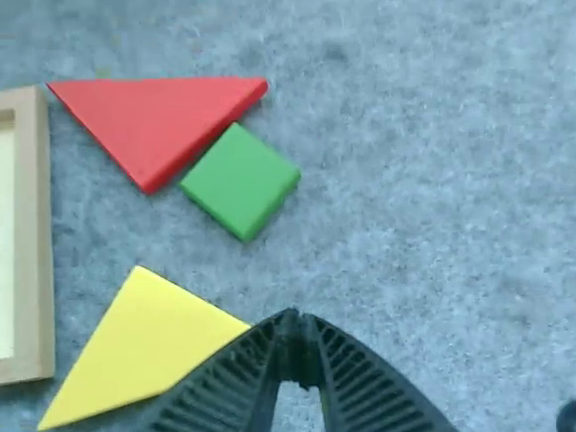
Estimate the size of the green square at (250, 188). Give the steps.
Physical span ≈ 3.7 cm
Endpoints: (206, 152), (275, 209)
Span in pixels = √((275 - 206)² + (209 - 152)²) = 89 px
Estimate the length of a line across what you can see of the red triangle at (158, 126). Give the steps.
Physical span ≈ 4.7 cm
Endpoints: (157, 78), (160, 186)
Span in pixels = √((160 - 157)² + (186 - 78)²) = 108 px
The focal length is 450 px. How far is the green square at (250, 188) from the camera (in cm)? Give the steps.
Distance = focal length × physical span / span in pixels = 450 × 3.7 / 89 = 18.7 cm
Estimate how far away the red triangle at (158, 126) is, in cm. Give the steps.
Distance = focal length × physical span / span in pixels = 450 × 4.7 / 108 = 19.6 cm
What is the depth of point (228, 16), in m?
0.207
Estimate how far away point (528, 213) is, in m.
0.181
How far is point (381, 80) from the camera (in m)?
0.196
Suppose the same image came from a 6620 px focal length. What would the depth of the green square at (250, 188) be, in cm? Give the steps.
Distance = focal length × physical span / span in pixels = 6620 × 3.7 / 89 = 275.2 cm
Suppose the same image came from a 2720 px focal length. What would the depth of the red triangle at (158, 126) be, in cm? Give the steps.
Distance = focal length × physical span / span in pixels = 2720 × 4.7 / 108 = 118.4 cm
